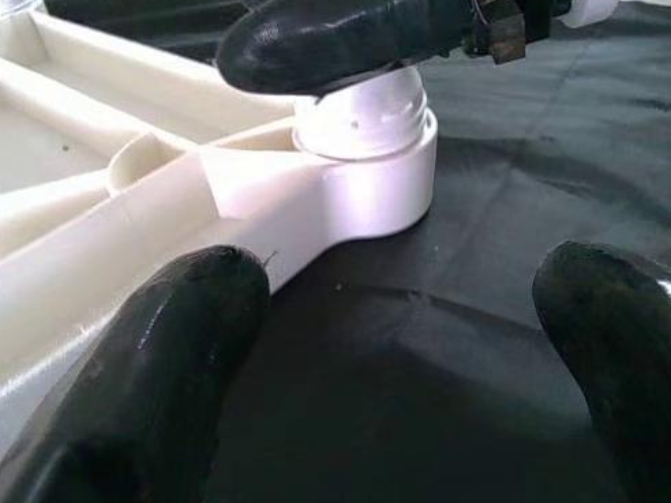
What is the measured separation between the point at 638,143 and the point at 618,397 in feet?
0.708

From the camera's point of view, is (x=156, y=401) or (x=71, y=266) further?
(x=71, y=266)

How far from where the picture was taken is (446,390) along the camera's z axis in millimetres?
168

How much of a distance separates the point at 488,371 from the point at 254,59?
0.113 m

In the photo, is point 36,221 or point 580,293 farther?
point 36,221

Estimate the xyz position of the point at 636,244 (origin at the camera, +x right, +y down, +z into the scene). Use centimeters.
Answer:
(11.1, -0.2, 20.3)

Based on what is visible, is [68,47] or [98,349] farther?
[68,47]

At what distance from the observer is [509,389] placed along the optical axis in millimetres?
164

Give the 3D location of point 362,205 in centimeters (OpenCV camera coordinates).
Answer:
(1.0, -1.6, 20.1)

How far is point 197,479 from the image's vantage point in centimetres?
7.2

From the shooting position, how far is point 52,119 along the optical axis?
288mm

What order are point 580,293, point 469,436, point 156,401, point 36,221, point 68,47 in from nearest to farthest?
point 156,401 → point 580,293 → point 469,436 → point 36,221 → point 68,47

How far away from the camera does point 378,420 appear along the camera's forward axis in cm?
16.3

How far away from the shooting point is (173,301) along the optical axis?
0.077 m

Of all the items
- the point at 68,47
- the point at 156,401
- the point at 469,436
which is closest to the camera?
the point at 156,401

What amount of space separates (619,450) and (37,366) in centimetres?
12.3

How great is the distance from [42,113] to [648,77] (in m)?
0.328

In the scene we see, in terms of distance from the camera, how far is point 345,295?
20.3cm

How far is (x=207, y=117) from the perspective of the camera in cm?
27.7

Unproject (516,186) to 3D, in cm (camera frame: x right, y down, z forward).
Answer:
(7.8, -2.8, 23.8)

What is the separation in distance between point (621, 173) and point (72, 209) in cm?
21.9

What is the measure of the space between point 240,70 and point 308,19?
0.024 metres

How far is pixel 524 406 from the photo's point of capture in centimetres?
15.9
